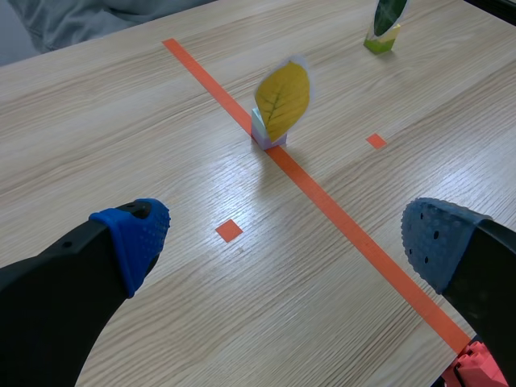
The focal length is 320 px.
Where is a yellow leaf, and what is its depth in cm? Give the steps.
Pixel: (282, 98)
Edge pixels: (262, 119), (307, 73)
Apparent span = sqrt((307 - 262)^2 + (119 - 73)^2) = 64 px
True span: about 6.5 cm
Depth = focal length * true span / apparent span = 320 * 6.5 / 64 = 32.5 cm
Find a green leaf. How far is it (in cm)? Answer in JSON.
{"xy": [387, 14], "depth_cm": 44.9}
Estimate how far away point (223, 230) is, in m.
0.316
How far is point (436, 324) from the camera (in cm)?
28.0
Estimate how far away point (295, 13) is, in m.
0.529
